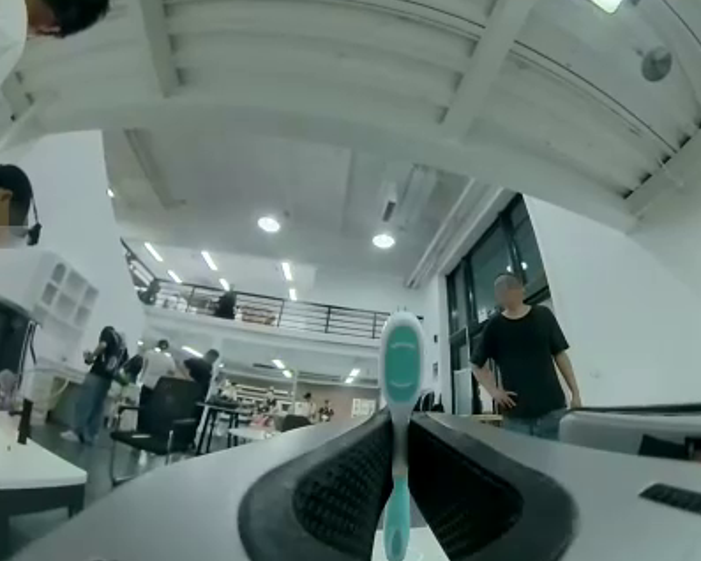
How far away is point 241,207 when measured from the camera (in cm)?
649.7

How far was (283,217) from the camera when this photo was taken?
21.877 feet

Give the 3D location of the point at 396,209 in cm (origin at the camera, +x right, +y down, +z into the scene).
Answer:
(98.7, -159.0, 569.7)

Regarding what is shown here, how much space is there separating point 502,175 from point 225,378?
7084mm

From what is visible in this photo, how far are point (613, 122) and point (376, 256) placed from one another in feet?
20.71

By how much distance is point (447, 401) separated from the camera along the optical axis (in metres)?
5.11

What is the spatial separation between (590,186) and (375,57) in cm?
185.1

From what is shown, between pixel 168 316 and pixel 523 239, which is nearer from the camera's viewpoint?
pixel 523 239

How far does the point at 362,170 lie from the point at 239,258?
13.869 feet

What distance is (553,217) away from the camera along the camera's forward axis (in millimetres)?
2657

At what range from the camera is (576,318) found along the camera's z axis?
217.4 centimetres

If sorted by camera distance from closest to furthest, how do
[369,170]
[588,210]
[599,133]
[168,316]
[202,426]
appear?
[599,133]
[588,210]
[202,426]
[369,170]
[168,316]

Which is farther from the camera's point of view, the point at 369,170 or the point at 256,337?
the point at 256,337

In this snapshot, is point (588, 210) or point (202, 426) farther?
point (202, 426)

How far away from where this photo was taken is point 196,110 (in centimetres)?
137.1

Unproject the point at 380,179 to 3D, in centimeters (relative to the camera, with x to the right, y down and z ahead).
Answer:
(58.8, -213.2, 534.7)

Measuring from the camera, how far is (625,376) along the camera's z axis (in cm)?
149.3

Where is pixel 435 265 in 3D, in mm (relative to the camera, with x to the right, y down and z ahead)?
(2127, -386, 6462)

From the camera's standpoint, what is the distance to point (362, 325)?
675.6 cm

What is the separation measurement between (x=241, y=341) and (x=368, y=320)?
10.338ft

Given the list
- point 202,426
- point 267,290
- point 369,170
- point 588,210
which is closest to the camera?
point 588,210

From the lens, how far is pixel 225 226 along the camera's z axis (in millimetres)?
7138

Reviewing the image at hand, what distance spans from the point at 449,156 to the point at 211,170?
19.036ft
